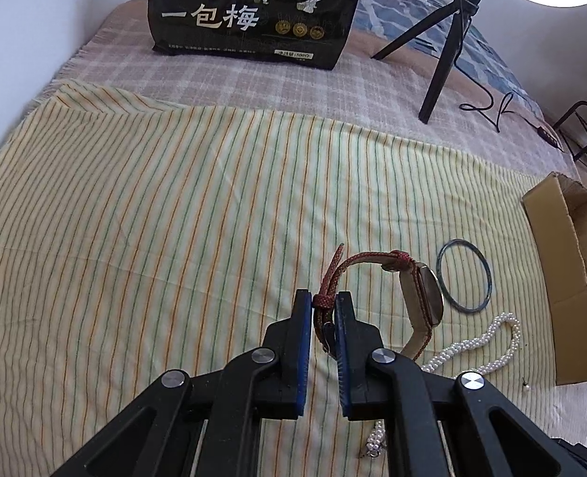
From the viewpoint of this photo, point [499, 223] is 26.1 cm away.
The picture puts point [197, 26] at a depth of 24.4 cm.
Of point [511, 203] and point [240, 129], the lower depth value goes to point [240, 129].
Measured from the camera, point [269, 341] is 9.0 cm away.
